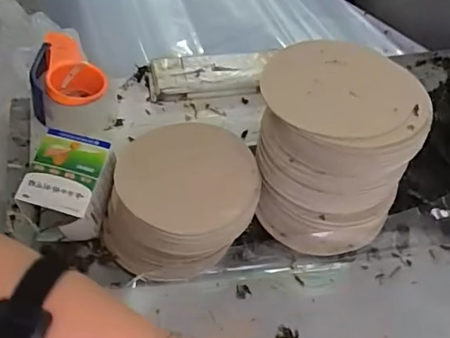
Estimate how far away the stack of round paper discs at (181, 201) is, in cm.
58.1
